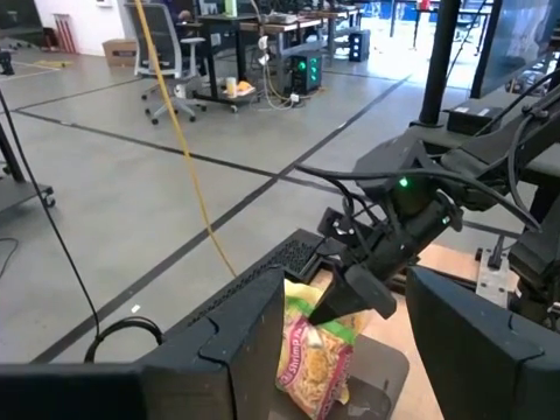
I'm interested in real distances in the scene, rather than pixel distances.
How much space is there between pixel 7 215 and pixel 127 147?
1195 mm

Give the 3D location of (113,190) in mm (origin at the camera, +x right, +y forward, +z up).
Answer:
(-1209, 2847, 140)

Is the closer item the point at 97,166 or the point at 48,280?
the point at 48,280

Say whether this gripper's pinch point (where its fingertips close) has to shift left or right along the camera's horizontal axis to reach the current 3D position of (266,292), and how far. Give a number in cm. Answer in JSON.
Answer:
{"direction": "left", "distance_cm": 2.1}

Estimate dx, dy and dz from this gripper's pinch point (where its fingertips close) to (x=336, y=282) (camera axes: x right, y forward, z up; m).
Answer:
(0.048, 0.324, -0.064)

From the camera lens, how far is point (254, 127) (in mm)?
3924

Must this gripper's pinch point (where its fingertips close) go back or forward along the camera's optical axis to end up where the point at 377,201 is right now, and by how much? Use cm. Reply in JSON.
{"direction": "forward", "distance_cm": 27.8}

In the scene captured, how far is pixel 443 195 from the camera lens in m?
0.405

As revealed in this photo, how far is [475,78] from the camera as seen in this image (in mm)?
766

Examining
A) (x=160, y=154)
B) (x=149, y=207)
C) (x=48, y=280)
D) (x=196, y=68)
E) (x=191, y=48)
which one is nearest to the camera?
(x=48, y=280)

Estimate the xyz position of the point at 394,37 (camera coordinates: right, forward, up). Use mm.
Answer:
(1731, 5568, 2588)

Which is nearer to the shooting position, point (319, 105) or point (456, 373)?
point (456, 373)

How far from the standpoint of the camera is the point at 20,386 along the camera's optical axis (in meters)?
0.037

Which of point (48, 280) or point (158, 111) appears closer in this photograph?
point (48, 280)

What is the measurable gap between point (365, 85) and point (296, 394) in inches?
204.11

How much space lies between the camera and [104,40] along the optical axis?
635.9 centimetres

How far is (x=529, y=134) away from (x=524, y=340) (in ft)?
1.377

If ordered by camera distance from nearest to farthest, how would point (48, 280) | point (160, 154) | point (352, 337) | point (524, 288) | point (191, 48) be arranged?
point (352, 337), point (524, 288), point (48, 280), point (160, 154), point (191, 48)

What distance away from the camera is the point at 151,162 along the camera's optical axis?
323.2 centimetres

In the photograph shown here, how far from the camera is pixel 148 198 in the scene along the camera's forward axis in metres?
2.732

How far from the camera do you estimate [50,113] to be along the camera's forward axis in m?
4.413

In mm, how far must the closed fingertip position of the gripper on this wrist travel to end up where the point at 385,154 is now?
299

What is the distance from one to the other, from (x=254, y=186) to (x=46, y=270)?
1402mm

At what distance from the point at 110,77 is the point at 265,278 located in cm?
640.6

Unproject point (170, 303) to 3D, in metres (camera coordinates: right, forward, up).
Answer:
(-0.519, 1.845, -0.451)

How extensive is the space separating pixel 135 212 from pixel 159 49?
6.329 feet

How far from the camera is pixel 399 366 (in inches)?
18.37
